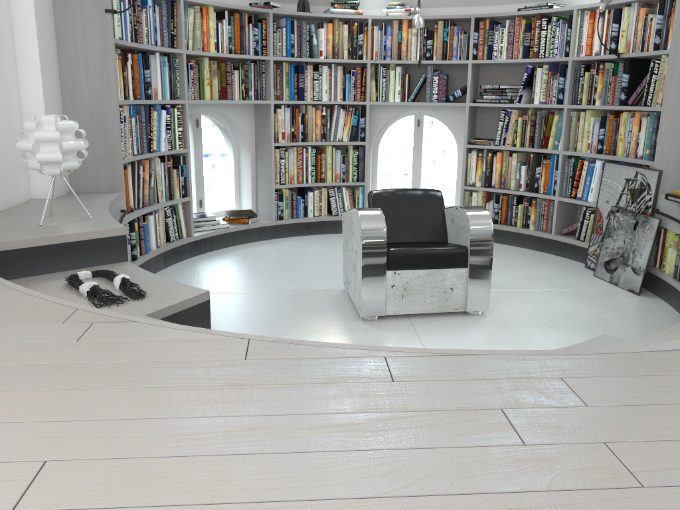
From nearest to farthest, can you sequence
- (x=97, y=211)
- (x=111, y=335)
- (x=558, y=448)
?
(x=558, y=448) → (x=111, y=335) → (x=97, y=211)

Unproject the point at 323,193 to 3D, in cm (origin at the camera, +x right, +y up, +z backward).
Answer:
(-16, 43, -574)

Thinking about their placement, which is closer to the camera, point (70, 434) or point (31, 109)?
point (70, 434)

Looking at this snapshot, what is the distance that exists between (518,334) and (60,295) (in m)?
2.41

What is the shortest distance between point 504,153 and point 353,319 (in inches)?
102

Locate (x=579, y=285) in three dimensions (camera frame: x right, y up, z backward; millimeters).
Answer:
(1750, -355, -4304)

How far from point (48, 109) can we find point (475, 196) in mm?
3699

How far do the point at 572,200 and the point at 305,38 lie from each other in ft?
9.00

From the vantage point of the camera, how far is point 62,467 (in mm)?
1015

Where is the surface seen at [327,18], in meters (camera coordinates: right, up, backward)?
(-0.11, 2.03, -5.48)

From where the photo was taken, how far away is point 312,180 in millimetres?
5679

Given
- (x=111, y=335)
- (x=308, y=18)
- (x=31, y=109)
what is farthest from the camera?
(x=308, y=18)

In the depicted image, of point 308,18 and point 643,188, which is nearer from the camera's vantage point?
point 643,188

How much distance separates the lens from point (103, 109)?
3750mm

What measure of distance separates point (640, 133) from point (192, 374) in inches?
160

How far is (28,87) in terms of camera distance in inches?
135

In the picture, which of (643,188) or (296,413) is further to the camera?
(643,188)

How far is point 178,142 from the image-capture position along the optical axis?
4643mm

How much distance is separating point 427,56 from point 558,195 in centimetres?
175

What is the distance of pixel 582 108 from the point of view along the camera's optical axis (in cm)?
476

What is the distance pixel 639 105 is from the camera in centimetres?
445

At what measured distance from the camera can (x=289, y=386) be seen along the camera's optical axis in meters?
1.31

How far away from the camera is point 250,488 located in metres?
0.97
